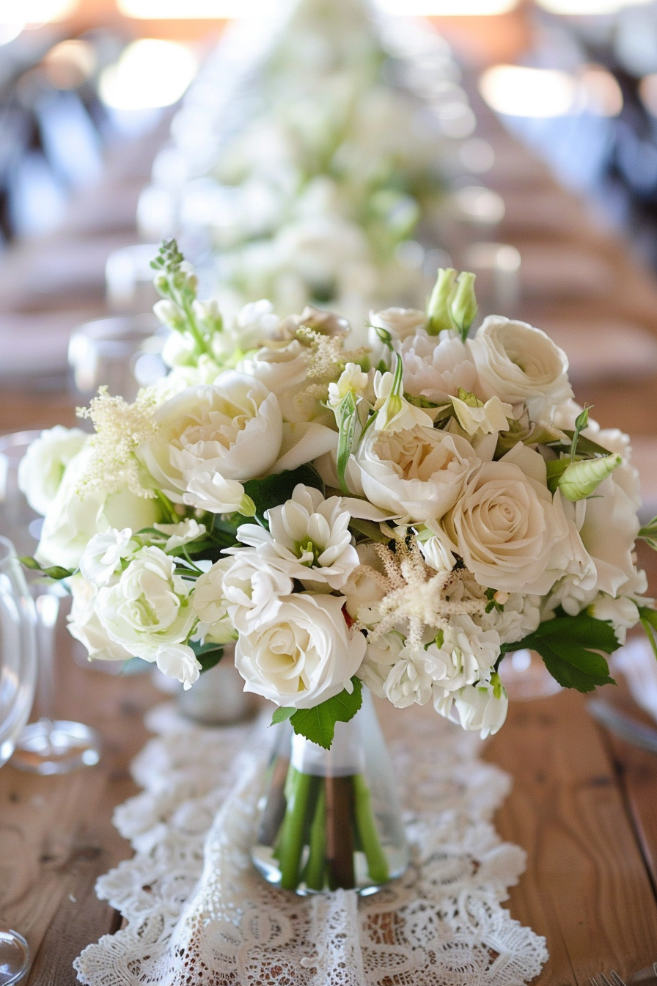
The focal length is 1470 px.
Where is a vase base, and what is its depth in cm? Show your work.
Pixel: (359, 871)
Edges: (255, 867), (405, 871)
Size in pixels = √((405 - 255)² + (871 - 867)²) = 150 px
Physical size ≈ 9.7 cm
Distance from the camera = focal length × physical size / size in pixels = 1470 × 9.7 / 150 = 95.1 cm
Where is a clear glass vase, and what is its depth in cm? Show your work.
Pixel: (330, 811)
Edges: (316, 891), (364, 688)
Size in pixels = √((364 - 316)² + (891 - 688)²) = 209 px
Physical size ≈ 13.3 cm
Distance from the camera = focal length × physical size / size in pixels = 1470 × 13.3 / 209 = 93.5 cm
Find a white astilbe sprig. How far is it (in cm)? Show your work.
Pixel: (416, 593)
Edges: (358, 572), (485, 604)
Size in pixels = √((485 - 358)² + (604 - 572)²) = 131 px
Physical size ≈ 7.1 cm
Distance from the camera = focal length × physical size / size in pixels = 1470 × 7.1 / 131 = 79.7 cm
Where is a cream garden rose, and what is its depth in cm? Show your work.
Pixel: (214, 434)
Edges: (146, 466), (278, 404)
Size in pixels = √((278 - 146)² + (466 - 404)²) = 146 px
Physical size ≈ 8.1 cm
Distance from the camera = focal length × physical size / size in pixels = 1470 × 8.1 / 146 = 81.6 cm
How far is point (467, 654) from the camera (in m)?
0.790
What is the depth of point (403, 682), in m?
0.804
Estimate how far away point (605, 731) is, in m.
1.135
